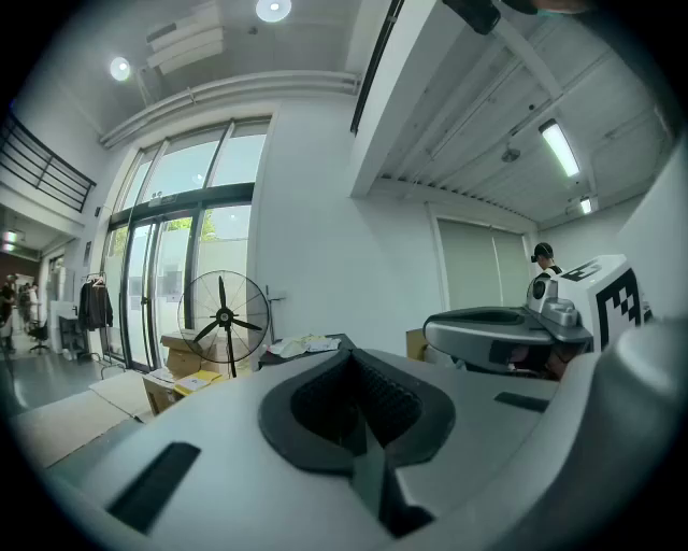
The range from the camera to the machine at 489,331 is 0.09 meters.
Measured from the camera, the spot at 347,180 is 1.91 meters away.
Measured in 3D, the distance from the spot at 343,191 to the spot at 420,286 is 1.51 meters.
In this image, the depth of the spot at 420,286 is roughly 1.89 meters.
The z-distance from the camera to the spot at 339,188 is 1.86 meters.
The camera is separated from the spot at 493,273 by 2.43 meters.
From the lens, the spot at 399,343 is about 1.72 meters away.
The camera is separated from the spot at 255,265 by 1.55 meters.
